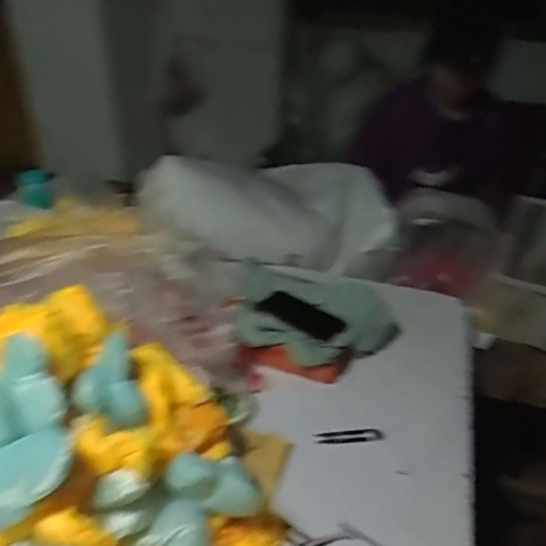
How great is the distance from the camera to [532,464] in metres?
1.365

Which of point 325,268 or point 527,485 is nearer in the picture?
point 325,268

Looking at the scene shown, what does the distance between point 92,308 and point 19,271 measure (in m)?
0.223

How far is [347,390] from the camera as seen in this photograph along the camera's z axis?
908 mm

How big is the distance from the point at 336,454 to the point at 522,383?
48.9cm

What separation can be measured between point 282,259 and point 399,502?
614 millimetres

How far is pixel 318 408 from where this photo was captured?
866 mm

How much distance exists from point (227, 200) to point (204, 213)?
60 mm

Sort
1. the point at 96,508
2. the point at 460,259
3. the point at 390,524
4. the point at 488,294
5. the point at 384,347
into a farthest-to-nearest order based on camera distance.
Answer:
the point at 460,259, the point at 488,294, the point at 384,347, the point at 390,524, the point at 96,508

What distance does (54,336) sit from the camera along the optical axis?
0.602 metres

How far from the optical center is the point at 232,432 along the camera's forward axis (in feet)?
2.570

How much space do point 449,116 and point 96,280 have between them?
1.006 metres

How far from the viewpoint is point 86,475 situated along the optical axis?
540 millimetres

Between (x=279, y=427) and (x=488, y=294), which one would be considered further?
(x=488, y=294)

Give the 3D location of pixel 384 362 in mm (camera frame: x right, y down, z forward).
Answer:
(198, 158, 957)

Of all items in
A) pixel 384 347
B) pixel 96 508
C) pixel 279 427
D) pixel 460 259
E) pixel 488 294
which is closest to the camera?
pixel 96 508

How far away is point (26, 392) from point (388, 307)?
2.174 feet

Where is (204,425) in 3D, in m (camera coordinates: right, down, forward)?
(-0.086, 0.193, 0.683)

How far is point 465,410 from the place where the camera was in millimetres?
885

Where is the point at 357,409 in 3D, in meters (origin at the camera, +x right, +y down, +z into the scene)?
(0.134, 0.217, 0.859)

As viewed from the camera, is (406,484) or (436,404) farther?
(436,404)

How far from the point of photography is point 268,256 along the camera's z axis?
125.6 cm

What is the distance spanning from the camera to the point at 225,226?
1252 mm
